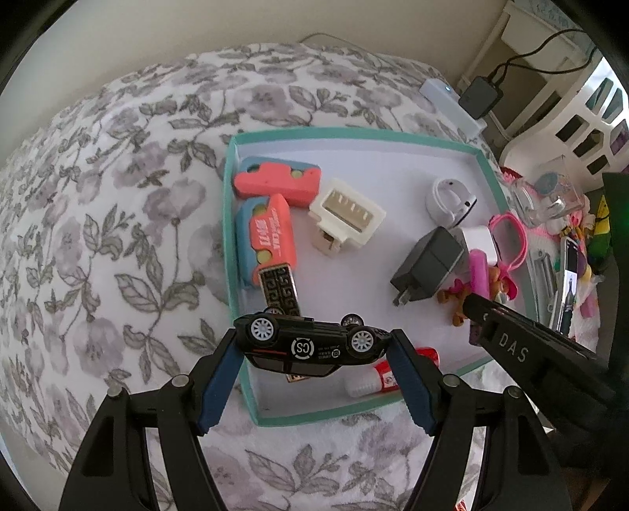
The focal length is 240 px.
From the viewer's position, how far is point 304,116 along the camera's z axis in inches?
9.29

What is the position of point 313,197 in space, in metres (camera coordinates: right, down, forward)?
(0.000, -0.057, 0.186)

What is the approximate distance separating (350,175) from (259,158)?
8.6cm

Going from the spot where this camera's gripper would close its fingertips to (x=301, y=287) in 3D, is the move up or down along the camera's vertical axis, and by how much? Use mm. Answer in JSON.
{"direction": "up", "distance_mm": 21}

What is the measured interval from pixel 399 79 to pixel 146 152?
38.8 cm

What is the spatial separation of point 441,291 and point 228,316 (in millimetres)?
179

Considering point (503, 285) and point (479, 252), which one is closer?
point (479, 252)

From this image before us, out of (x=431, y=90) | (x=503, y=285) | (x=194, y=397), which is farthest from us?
(x=431, y=90)

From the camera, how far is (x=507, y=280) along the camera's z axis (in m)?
0.172

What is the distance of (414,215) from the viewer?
0.705ft

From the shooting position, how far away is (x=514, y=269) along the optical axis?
19.2 cm

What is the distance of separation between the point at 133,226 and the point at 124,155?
0.367ft

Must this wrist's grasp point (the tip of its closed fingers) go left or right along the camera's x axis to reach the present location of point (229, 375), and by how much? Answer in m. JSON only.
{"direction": "left", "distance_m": 0.032}

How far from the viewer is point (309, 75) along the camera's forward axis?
0.260 m

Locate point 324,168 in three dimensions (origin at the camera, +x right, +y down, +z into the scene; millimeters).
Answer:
(11, -97, 215)

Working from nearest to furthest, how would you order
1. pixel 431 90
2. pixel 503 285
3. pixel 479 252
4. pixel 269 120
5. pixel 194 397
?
pixel 194 397
pixel 479 252
pixel 503 285
pixel 269 120
pixel 431 90

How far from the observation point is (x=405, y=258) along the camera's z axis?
7.92 inches

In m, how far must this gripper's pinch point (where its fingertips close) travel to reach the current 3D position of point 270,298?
0.035

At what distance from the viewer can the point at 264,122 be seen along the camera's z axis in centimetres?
22.7

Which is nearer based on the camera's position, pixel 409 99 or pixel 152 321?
pixel 152 321

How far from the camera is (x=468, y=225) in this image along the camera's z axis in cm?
22.3

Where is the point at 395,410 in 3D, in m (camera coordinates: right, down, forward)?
(0.069, 0.118, 0.170)

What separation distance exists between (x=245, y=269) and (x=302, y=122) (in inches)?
7.10

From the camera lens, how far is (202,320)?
0.173 m

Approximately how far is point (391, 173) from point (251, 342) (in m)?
0.211

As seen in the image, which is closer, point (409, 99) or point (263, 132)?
point (263, 132)

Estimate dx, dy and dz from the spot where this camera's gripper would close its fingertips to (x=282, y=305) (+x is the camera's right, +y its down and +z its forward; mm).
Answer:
(-19, -13, 18)
